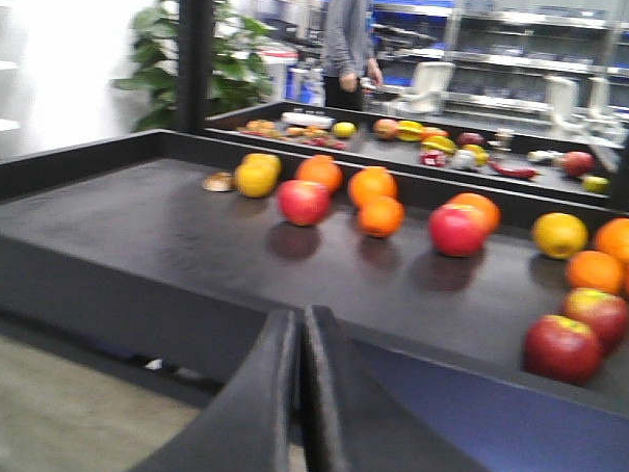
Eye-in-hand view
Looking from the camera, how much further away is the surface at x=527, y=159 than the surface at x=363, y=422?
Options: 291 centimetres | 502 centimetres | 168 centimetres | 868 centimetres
168 centimetres
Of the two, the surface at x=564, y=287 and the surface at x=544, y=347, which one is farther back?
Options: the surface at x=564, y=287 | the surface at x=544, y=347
the surface at x=564, y=287
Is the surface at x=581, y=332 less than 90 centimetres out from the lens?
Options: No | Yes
Yes
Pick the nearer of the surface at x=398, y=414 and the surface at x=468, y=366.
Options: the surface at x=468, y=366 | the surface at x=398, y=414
the surface at x=398, y=414
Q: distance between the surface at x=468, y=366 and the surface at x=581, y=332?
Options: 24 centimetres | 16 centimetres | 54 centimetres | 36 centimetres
16 centimetres
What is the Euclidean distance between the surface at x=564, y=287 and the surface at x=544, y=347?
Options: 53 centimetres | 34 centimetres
34 centimetres
